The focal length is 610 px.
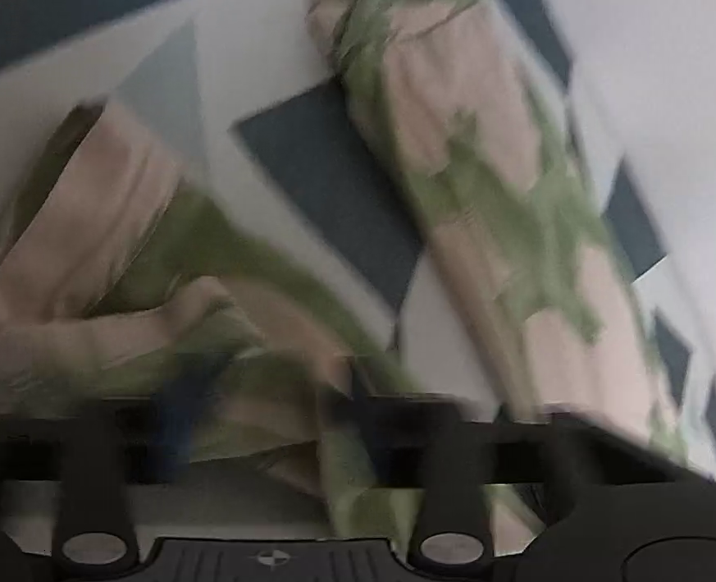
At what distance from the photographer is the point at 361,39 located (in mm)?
289

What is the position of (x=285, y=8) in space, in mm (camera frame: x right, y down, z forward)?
(-32, -134, 269)

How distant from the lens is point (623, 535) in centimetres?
6.5

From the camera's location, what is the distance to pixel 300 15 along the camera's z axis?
0.277m

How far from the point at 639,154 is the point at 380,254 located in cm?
36.9

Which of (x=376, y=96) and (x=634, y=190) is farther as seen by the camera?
(x=634, y=190)

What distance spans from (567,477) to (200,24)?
0.727ft

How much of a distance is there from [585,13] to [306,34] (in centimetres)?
32.5

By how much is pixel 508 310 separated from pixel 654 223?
0.305 metres

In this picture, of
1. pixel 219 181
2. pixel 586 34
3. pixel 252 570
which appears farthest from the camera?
pixel 586 34

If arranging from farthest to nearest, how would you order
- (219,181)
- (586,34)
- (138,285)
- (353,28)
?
(586,34)
(353,28)
(219,181)
(138,285)

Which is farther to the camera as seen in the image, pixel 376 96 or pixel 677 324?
pixel 677 324

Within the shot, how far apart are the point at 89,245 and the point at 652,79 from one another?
19.65 inches

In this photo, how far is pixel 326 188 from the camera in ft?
0.873

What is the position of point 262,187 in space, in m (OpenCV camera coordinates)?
(-0.038, -0.042, 0.242)

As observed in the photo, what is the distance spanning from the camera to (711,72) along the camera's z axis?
445 millimetres

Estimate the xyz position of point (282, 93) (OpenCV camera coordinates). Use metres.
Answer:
(-0.032, -0.087, 0.260)

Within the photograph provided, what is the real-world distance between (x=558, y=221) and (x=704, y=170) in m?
0.221

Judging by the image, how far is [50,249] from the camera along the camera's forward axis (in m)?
0.149

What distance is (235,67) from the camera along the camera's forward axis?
24.1cm

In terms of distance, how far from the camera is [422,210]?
29.4 cm

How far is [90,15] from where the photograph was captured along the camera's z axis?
0.190m

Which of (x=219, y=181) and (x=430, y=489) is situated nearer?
(x=430, y=489)
